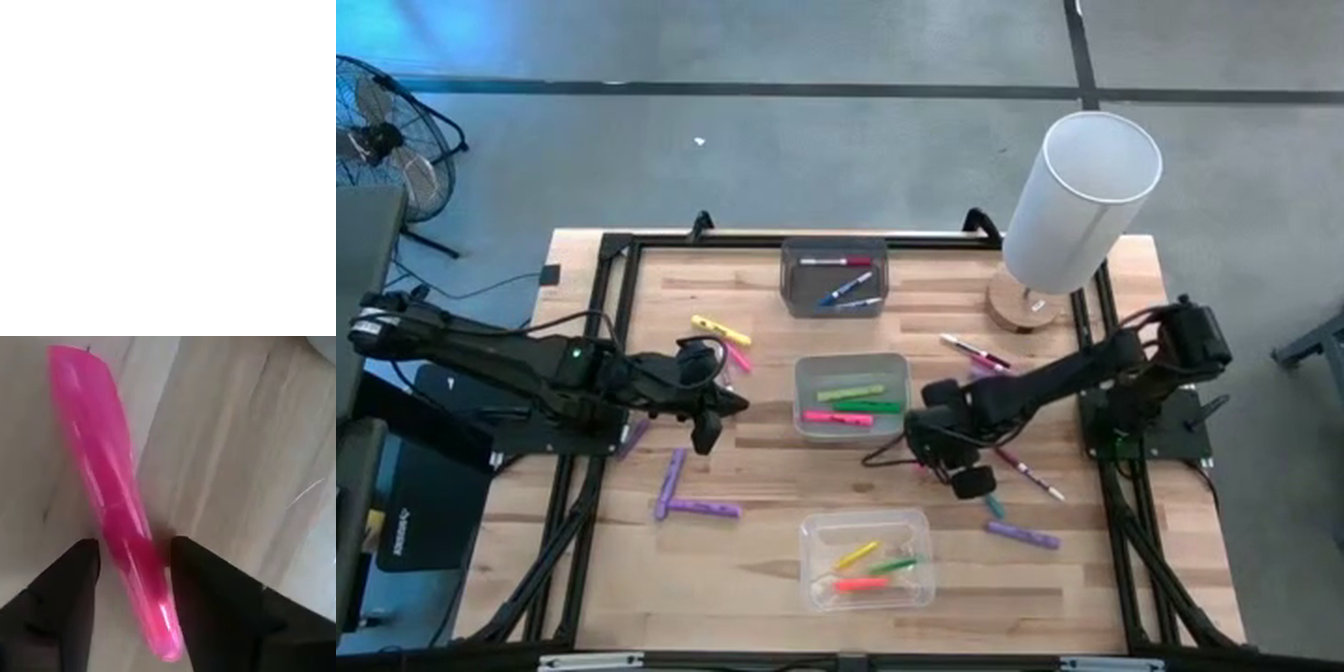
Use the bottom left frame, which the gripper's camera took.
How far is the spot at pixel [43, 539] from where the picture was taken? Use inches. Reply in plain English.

From the lens, the spot at pixel [43, 539] is about 3 inches away.

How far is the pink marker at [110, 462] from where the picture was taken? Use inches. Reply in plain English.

From the lens, the pink marker at [110, 462] is about 3 inches away.

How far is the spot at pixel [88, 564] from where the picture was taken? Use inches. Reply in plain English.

From the lens, the spot at pixel [88, 564] is about 3 inches away.

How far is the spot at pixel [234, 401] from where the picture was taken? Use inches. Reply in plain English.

From the lens, the spot at pixel [234, 401] is about 4 inches away.

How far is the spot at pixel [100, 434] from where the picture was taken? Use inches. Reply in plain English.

From the lens, the spot at pixel [100, 434] is about 3 inches away.

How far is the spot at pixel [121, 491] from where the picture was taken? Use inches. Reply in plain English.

From the lens, the spot at pixel [121, 491] is about 3 inches away.

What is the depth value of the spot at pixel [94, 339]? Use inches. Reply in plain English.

From the viewpoint of this photo, the spot at pixel [94, 339] is 3 inches away.

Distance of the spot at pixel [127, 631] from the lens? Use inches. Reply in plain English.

The depth of the spot at pixel [127, 631] is 4 inches.

